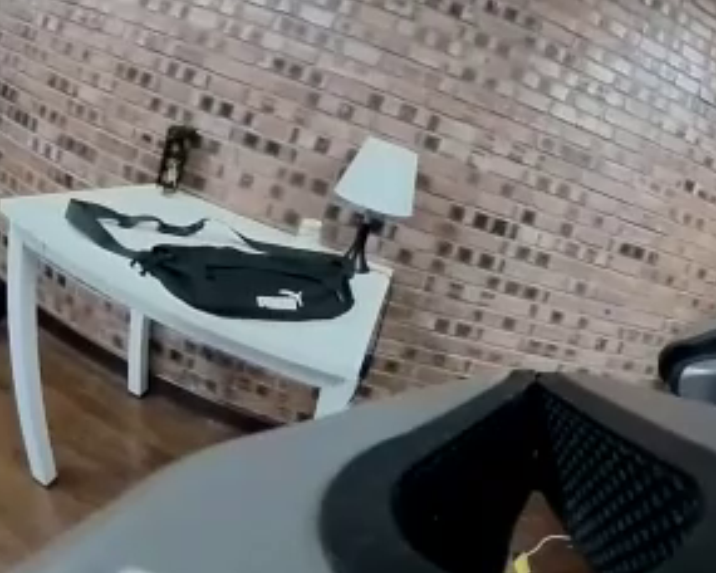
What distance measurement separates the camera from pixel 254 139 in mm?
1199

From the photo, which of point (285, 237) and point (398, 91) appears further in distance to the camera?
point (285, 237)

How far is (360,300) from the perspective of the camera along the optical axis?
0.939 meters

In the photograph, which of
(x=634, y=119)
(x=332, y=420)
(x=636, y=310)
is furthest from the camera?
(x=636, y=310)

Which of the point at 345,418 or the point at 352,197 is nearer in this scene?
the point at 345,418

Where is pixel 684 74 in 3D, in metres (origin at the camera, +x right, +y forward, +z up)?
(1.090, 0.838, 0.724)

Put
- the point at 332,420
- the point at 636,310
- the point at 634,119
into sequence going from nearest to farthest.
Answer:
the point at 332,420 < the point at 634,119 < the point at 636,310

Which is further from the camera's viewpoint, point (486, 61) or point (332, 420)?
point (486, 61)

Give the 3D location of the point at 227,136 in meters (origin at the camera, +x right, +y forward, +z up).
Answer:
(-0.435, 1.215, 0.444)

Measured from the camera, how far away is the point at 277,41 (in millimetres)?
1099

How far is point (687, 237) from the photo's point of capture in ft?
3.330

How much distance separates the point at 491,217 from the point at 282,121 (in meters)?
0.715

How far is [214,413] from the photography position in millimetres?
1531

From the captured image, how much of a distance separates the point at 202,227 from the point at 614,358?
53.89 inches

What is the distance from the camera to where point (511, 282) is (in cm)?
117.8

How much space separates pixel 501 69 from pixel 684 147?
741 millimetres

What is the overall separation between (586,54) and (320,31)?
870mm

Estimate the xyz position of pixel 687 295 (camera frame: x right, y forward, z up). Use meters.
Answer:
(1.189, 1.078, -0.102)

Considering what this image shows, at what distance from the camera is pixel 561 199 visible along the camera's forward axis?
3.503ft

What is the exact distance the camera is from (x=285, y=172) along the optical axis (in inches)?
47.58

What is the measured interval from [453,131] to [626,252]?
2.418ft

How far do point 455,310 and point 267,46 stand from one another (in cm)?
103.1

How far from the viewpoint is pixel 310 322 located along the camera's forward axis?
0.777 m
